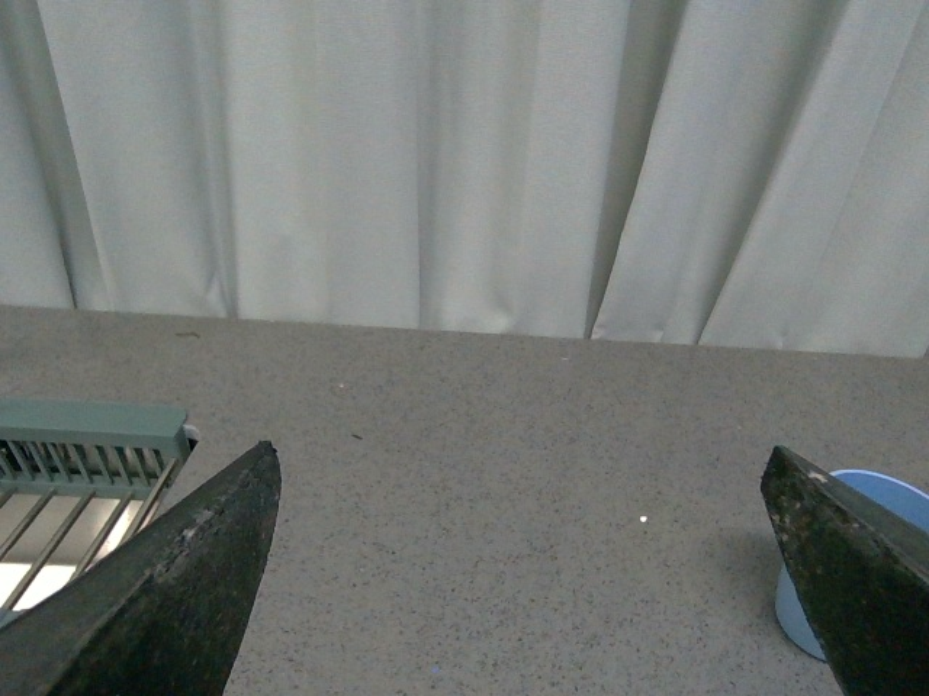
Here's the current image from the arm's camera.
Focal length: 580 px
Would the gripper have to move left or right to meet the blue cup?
Should be right.

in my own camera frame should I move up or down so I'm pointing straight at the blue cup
Down in the wrist-cam view.

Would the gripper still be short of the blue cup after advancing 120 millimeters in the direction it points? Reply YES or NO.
YES

